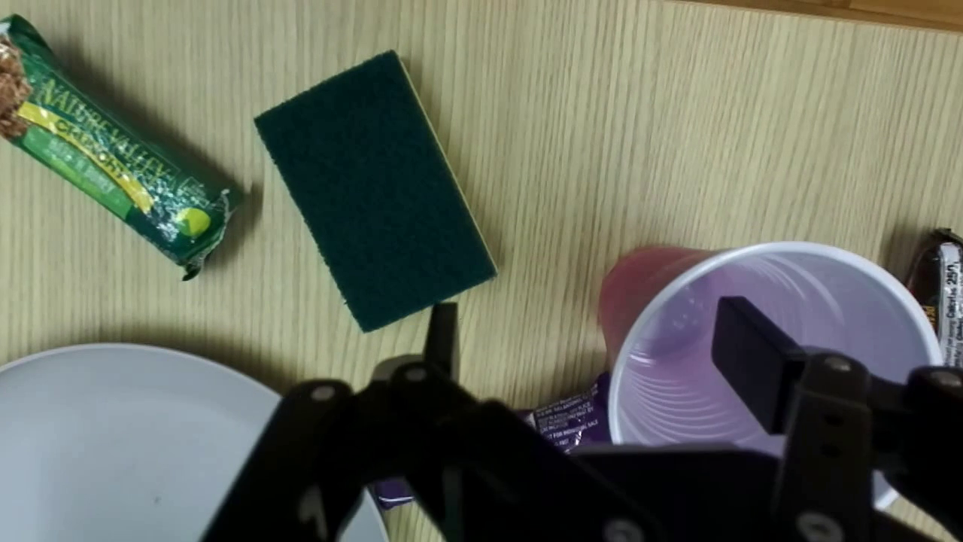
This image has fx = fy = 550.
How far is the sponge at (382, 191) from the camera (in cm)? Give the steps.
Physical size: about 6.9 cm
Endpoints: (308, 226), (446, 161)
Size in the image = sqrt((446 - 308)^2 + (226 - 161)^2) = 153 px
Depth = focal length * physical size / size in the image = 550 * 6.9 / 153 = 24.8 cm
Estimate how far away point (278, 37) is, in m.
0.255
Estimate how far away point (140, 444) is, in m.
0.284
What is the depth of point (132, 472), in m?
0.287
